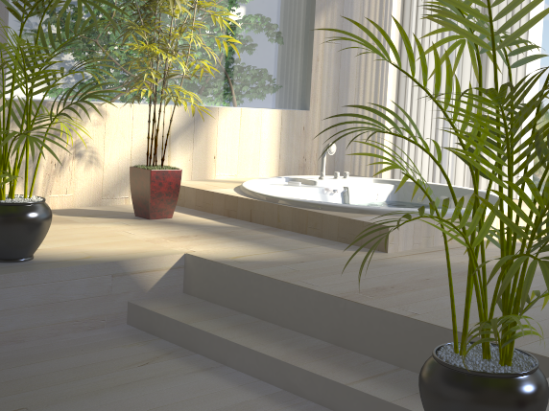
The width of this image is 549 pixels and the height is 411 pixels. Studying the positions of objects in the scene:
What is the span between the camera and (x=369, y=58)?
6317mm

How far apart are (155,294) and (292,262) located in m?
0.58

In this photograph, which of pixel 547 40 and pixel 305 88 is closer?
pixel 305 88

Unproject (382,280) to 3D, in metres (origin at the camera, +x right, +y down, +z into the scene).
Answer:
(0.42, 0.29, 3.34)

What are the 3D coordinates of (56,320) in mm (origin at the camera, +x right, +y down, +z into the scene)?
(-821, 430, 3335)

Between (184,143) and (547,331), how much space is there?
10.1ft

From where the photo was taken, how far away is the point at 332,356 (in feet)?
9.57

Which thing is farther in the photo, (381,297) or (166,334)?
(166,334)

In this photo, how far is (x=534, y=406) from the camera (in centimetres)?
161

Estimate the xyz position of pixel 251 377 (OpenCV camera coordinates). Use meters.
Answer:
(-0.07, 0.58, 2.96)

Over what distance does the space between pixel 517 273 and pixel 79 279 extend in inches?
83.9

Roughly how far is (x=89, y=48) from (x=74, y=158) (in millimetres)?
629

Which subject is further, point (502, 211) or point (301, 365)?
point (301, 365)

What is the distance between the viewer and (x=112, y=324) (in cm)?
351

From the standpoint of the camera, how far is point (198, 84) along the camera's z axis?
5363mm

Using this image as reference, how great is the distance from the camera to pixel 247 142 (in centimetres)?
563

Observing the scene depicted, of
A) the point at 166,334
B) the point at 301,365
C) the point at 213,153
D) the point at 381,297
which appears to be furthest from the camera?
the point at 213,153

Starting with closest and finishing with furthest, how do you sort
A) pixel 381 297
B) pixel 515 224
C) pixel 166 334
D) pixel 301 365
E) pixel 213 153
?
1. pixel 515 224
2. pixel 301 365
3. pixel 381 297
4. pixel 166 334
5. pixel 213 153

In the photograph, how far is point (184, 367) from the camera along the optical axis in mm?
3047

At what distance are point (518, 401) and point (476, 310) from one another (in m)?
1.35

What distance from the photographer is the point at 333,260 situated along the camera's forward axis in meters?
3.69

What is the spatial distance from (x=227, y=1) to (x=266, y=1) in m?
0.33

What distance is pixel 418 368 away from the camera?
9.10 ft
